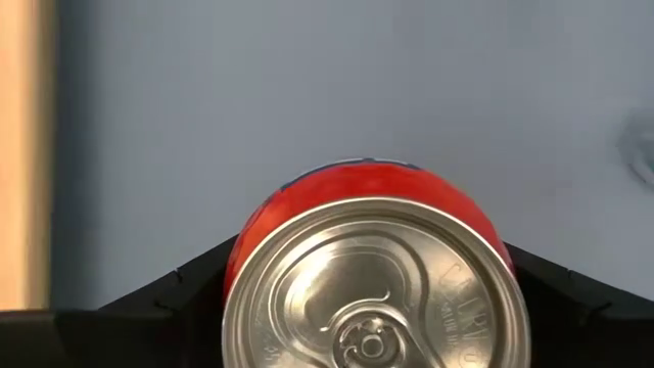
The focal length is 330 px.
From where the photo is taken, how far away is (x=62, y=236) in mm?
224

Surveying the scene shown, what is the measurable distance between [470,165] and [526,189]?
0.127ft

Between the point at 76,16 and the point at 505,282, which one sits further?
the point at 76,16

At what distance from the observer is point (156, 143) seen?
0.23 metres

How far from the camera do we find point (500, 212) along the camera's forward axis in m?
0.21

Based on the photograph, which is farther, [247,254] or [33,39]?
[33,39]

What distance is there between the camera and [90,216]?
0.22 meters

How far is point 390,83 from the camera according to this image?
225mm

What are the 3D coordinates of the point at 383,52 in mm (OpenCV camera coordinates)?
(37, -93, 228)

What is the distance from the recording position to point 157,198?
0.733ft

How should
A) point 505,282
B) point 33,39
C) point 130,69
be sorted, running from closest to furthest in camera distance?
point 505,282, point 33,39, point 130,69

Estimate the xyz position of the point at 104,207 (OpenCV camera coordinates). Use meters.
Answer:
(-0.155, 0.014, 0.225)

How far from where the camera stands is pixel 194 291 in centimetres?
6.4

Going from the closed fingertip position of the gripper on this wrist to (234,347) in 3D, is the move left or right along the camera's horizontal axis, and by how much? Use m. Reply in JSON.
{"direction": "left", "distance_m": 0.033}

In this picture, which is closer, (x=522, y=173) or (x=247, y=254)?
(x=247, y=254)

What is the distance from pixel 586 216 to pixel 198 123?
262 millimetres

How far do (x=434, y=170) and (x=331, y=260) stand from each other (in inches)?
5.91

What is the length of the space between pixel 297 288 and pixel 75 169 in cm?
22.7

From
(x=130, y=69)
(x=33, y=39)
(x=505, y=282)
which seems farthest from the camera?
(x=130, y=69)

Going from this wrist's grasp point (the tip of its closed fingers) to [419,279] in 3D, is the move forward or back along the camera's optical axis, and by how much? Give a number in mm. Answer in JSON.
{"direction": "back", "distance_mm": 25}

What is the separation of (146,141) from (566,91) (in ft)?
0.94

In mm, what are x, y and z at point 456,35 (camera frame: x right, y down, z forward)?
(87, -104, 226)

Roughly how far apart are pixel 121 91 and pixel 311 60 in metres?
0.14

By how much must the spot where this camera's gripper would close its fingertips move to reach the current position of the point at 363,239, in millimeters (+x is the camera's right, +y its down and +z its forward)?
(-2, -5, -24)

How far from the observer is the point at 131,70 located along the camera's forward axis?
23.6 cm

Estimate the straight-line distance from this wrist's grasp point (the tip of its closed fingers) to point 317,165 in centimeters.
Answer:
11.8

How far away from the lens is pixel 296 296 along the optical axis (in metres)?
0.09
